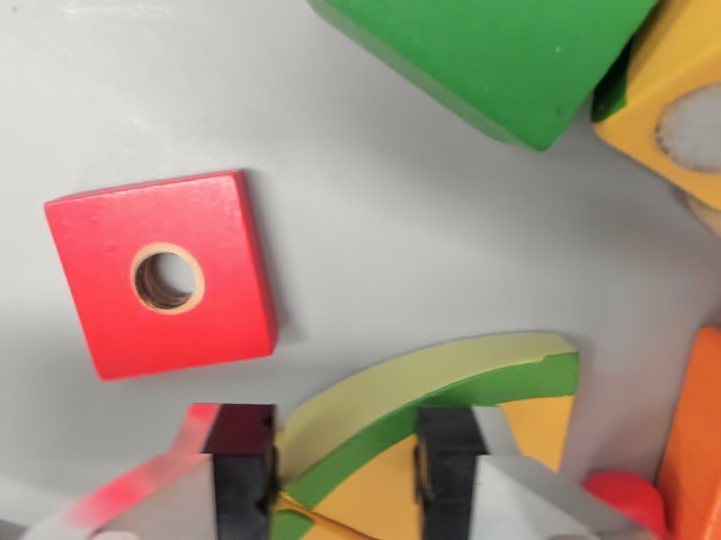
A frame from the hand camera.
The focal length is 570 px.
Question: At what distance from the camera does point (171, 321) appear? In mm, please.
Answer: 107 mm.

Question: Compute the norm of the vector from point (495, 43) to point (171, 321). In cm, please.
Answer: 7.2 cm.

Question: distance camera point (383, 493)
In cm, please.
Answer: 11.3 cm.

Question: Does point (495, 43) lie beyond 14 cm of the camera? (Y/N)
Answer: N.

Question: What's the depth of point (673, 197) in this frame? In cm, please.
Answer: 11.5 cm.

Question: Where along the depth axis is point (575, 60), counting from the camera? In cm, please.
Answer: 7.6 cm.

